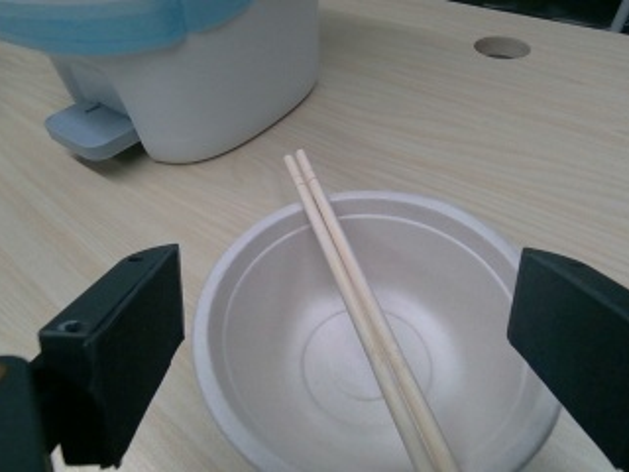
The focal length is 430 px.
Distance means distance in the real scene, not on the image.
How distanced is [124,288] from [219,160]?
9.23 inches

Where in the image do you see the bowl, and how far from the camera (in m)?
(325, 345), 0.198 m

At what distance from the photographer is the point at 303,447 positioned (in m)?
0.161

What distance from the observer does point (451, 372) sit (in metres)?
0.185

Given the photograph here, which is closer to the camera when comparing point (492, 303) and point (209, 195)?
point (492, 303)

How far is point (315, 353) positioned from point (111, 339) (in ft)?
0.454

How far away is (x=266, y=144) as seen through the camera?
0.309m

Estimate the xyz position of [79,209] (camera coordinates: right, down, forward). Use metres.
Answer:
(-0.151, -0.017, 0.270)

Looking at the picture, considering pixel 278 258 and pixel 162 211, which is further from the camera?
pixel 162 211

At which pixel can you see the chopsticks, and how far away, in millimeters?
[350, 286], 165 millimeters

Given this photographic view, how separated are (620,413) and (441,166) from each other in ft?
0.741

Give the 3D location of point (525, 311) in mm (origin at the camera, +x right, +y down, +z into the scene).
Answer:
(48, 17, 98)

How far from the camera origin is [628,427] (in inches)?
2.76

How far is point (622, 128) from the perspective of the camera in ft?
0.992

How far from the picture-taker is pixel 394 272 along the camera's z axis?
8.21 inches

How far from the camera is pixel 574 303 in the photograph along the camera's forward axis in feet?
0.270

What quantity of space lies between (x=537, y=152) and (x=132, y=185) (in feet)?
0.894

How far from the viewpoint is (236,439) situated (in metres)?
0.126
